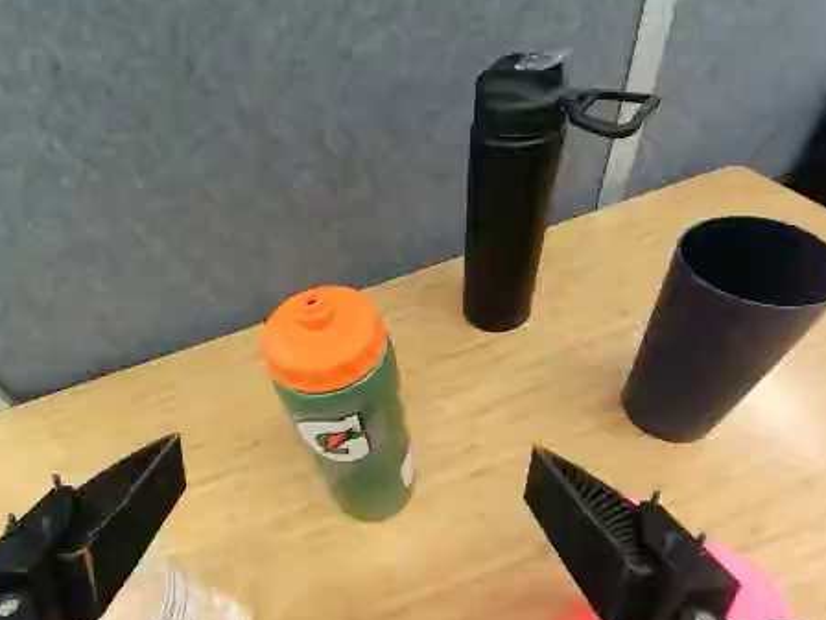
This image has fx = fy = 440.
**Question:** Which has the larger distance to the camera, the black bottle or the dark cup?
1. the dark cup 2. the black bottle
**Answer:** 2.

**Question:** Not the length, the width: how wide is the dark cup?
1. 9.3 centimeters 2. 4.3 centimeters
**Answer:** 1.

